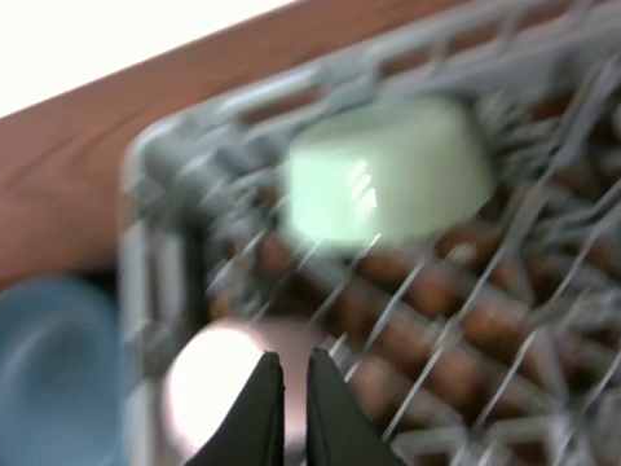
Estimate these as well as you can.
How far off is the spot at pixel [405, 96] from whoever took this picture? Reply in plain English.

Close to 10.5 inches.

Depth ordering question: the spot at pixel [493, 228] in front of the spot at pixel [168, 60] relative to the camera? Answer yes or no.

yes

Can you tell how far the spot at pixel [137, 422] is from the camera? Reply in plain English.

The spot at pixel [137, 422] sits about 8.4 inches away.

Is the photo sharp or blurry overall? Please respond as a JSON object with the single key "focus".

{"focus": "blurry"}

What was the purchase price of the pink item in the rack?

The photo cannot show this.

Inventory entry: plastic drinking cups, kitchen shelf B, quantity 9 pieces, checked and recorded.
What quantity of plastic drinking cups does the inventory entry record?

9 pieces

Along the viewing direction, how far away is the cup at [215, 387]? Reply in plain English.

Around 7.8 inches.

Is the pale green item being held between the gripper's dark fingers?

No, the pale green item is resting in the grey rack.

